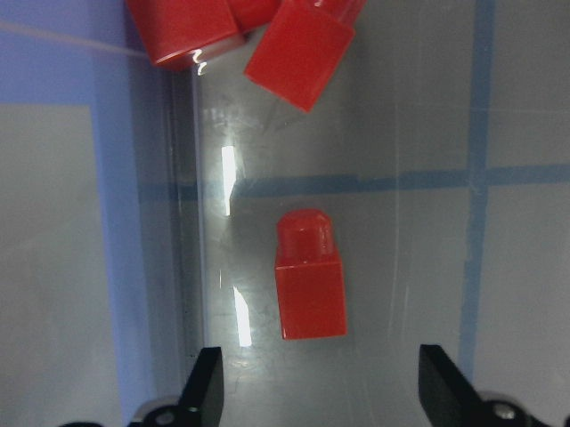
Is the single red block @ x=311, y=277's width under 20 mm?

No

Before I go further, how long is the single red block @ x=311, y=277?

62 mm

